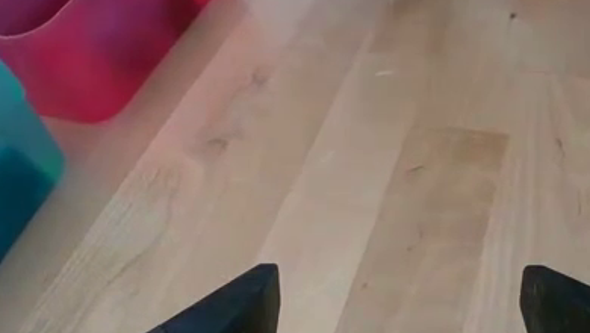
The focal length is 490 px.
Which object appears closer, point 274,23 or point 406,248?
point 406,248

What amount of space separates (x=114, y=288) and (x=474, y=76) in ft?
0.680

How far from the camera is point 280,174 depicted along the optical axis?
24.8 cm

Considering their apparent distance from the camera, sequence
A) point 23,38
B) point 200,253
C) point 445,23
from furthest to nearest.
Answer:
point 445,23 → point 23,38 → point 200,253

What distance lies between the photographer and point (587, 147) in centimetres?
20.9

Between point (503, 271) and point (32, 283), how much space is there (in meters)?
0.217

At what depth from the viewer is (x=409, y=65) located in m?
0.275

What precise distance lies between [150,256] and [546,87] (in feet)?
0.694

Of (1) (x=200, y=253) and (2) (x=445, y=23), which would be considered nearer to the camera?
(1) (x=200, y=253)

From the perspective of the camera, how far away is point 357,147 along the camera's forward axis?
0.806 ft

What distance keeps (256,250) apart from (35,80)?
0.529ft

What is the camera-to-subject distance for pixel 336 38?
0.308 m

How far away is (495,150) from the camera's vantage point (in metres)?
0.222

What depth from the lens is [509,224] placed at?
0.196m

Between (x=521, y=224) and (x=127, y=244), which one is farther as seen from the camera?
(x=127, y=244)

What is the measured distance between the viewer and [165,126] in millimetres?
295

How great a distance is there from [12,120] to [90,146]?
4.8 cm

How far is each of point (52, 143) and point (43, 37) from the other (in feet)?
0.181

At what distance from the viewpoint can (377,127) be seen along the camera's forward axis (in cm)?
25.1

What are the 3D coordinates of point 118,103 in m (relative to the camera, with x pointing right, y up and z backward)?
(-0.104, 0.037, -0.313)

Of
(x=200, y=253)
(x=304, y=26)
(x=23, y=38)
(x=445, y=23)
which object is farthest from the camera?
(x=304, y=26)

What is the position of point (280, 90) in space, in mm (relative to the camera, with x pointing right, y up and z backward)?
(-7, 43, -289)

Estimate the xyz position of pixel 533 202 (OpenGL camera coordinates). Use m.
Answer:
(0.102, -0.015, -0.199)
